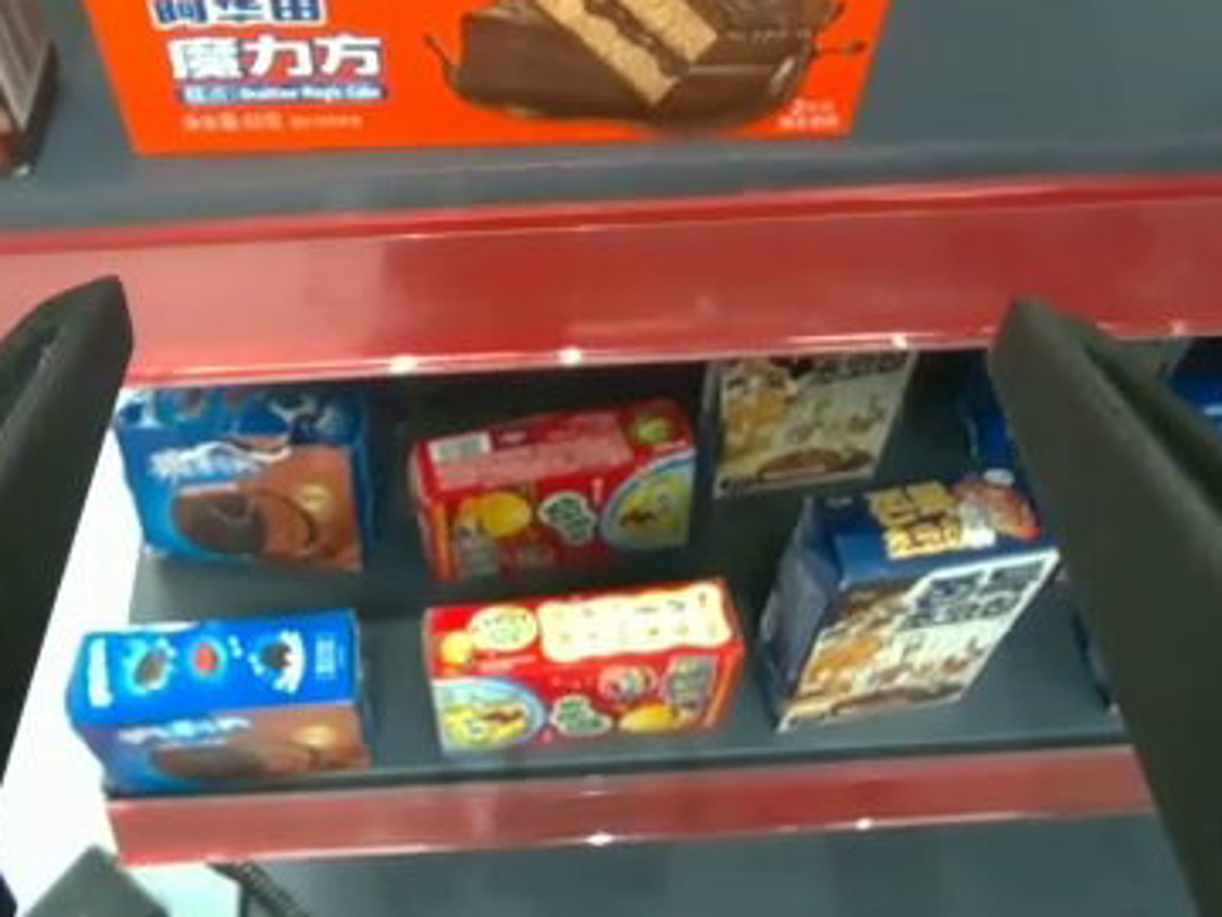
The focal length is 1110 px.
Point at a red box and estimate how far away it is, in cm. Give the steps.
Pixel: (575, 667)
Opposite edges: (432, 682), (743, 651)
Apparent size = sqrt((743 - 432)^2 + (682 - 651)^2) = 313 px
True size ≈ 15.2 cm
Distance = focal length * true size / apparent size = 1110 * 15.2 / 313 = 53.9 cm
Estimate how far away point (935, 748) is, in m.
0.577
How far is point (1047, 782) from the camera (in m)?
0.586
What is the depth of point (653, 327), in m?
0.269
